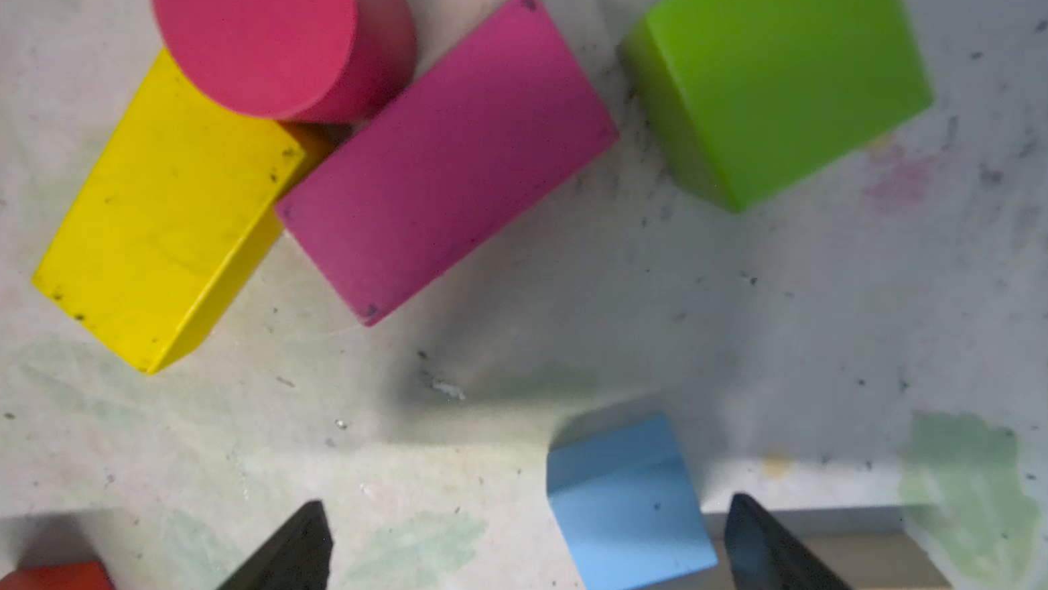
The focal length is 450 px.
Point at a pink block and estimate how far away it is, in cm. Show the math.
Pixel: (499, 124)
Edge pixels: (313, 260), (575, 61)
Apparent size = √((575 - 313)² + (260 - 61)²) = 329 px
True size ≈ 5.9 cm
Distance = focal length × true size / apparent size = 450 × 5.9 / 329 = 8.1 cm
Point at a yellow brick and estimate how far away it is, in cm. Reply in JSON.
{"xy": [169, 230], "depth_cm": 8.7}
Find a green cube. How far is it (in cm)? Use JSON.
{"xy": [772, 60], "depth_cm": 6.1}
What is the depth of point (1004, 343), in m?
0.098
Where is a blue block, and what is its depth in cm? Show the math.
Pixel: (620, 487)
Edge pixels: (562, 532), (693, 487)
Apparent size = √((693 - 562)² + (532 - 487)²) = 139 px
True size ≈ 2.9 cm
Distance = focal length × true size / apparent size = 450 × 2.9 / 139 = 9.4 cm
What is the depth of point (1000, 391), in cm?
10.0
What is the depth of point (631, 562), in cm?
9.9
